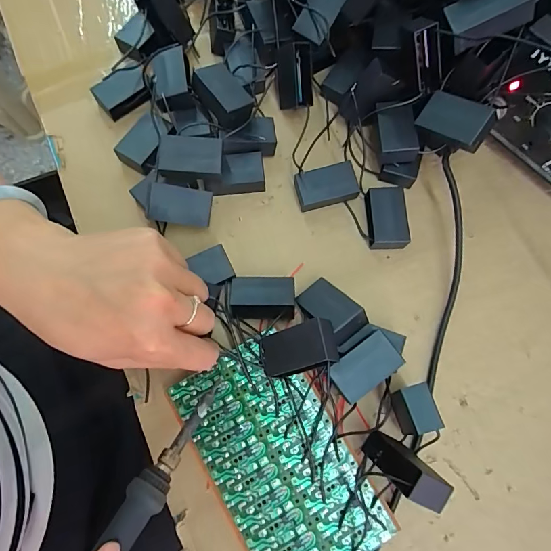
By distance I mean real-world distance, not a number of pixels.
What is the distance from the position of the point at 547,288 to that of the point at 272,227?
22.9 centimetres

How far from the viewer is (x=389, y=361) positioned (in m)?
0.262

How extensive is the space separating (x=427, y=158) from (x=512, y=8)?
0.114 metres

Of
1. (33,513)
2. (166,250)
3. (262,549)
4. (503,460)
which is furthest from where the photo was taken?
(33,513)

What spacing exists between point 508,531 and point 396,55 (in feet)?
1.180

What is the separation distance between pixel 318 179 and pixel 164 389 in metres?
0.204

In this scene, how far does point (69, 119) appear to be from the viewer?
0.338 m

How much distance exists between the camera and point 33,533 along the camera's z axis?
30.8 centimetres

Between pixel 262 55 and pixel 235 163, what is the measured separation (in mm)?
103

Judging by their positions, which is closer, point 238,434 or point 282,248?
point 238,434

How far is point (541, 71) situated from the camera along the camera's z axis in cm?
27.0

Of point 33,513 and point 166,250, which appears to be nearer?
point 166,250

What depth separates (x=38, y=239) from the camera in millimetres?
206

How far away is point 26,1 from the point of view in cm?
37.0

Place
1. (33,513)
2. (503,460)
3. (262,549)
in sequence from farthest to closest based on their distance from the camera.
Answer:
(33,513)
(503,460)
(262,549)

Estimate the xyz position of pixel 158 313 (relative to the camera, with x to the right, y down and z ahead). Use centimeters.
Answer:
(-6.0, 1.9, 19.1)

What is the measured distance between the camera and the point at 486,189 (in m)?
0.329

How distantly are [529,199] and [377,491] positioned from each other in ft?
0.876

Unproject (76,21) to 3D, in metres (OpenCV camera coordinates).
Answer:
(-0.195, -0.248, 0.363)

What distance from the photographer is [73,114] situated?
0.340m

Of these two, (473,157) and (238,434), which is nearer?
(238,434)

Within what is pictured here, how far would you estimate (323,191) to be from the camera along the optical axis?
0.308 metres

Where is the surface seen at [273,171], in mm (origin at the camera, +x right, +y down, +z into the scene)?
(-2, -92, 333)
